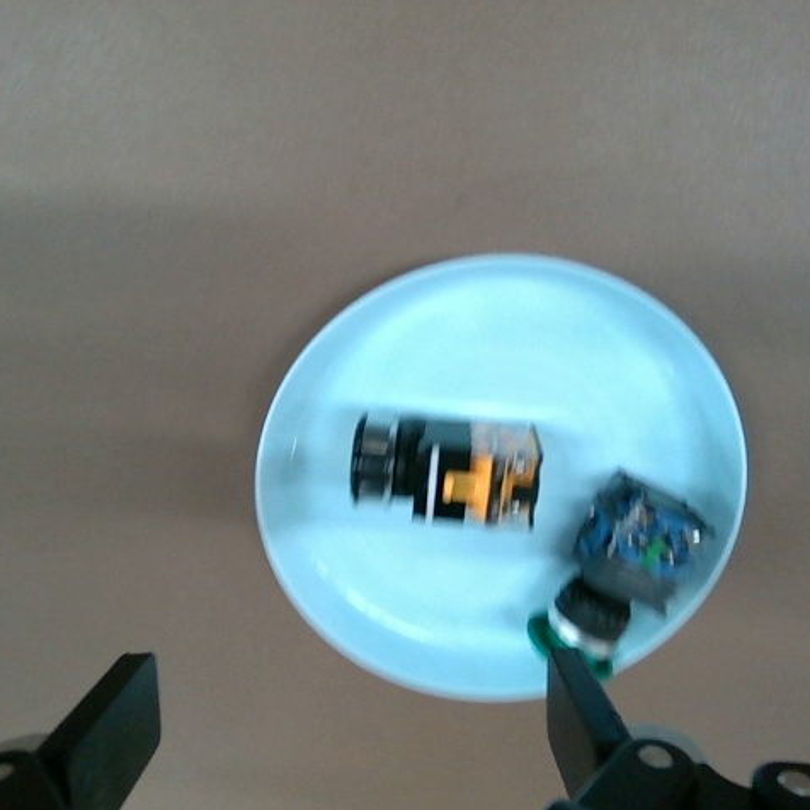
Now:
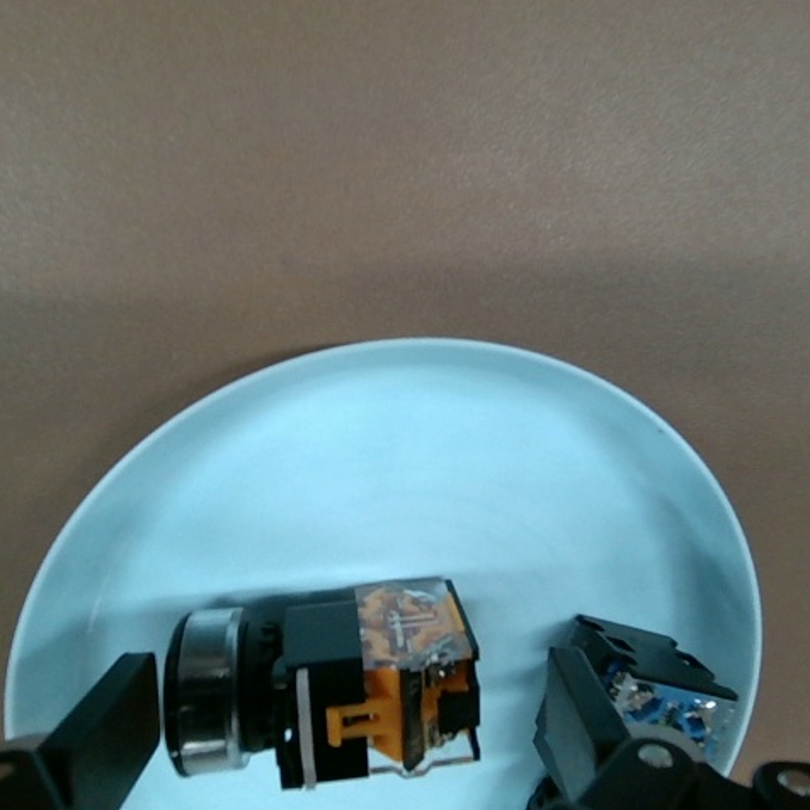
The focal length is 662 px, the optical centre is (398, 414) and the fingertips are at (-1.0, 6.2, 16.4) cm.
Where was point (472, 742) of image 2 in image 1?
[530, 518]
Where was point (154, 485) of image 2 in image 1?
[357, 332]
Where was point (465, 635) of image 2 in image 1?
[536, 450]
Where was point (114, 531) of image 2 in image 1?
[332, 354]
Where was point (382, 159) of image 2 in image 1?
[530, 136]
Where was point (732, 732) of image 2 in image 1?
[708, 566]
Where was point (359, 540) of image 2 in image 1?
[480, 387]
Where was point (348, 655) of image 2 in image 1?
[463, 444]
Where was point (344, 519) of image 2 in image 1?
[472, 372]
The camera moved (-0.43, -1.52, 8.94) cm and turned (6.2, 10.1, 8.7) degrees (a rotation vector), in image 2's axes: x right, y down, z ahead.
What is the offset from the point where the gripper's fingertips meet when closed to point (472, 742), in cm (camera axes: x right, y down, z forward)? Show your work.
In image 1: (530, 518)
Lens distortion: small
Corrected for the turn = (530, 518) rotated by (-6.2, -10.1, -8.7) degrees = (433, 577)
Shift in y = 577 - 742 = -165 px
Pixels from centre = 577 - 414 = 163 px
Depth = (focal length * move down - pixels from centre * move ahead) / shift = (662 * (-1.52) - 163 * 8.94) / (-165) = (-1006.24 - 1457.22) / (-165) = -2463.46 / (-165) = 14.9 cm
Right of the camera = (x - centre x) * depth / focal length = (472 - 398) * 14.9 / 662 = 1.7 cm
Down from the camera = (y - centre y) * depth / focal length = (742 - 414) * 14.9 / 662 = 7.4 cm
From the fingertips = (right, down, depth) - fingertips = (1.7, 7.4, 14.9) - (-1.0, 6.2, 16.4) = (2.7, 1.2, -1.5) cm
If I closed now, would that point be between the fingertips? maybe
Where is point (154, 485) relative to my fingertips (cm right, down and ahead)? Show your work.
In image 1: (357, 332)
Lens distortion: small
Corrected for the turn = (357, 332) rotated by (-6.2, -10.1, -8.7) degrees = (232, 419)
Shift in x = 232 - 154 = 78 px
Pixels from centre = 232 - 398 = -166 px
Depth = (focal length * move right - pixels from centre * move ahead) / shift = (662 * (-0.43) - (-166) * 8.94) / 78 = (-284.66 - (-1484.04)) / 78 = 1199.38 / 78 = 15.4 cm
Right of the camera = (x - centre x) * depth / focal length = (154 - 398) * 15.4 / 662 = -5.7 cm
Down from the camera = (y - centre y) * depth / focal length = (485 - 414) * 15.4 / 662 = 1.7 cm
From the fingertips = (right, down, depth) - fingertips = (-5.7, 1.7, 15.4) - (-1.0, 6.2, 16.4) = (-4.7, -4.5, -1.0) cm
If I closed now, would that point be between the fingertips? no
